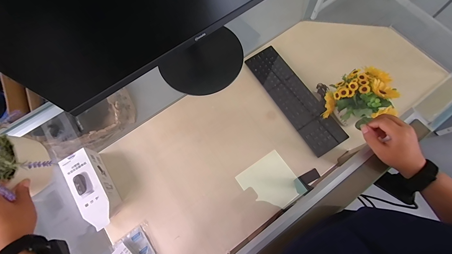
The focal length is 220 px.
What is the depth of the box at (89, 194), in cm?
67.6
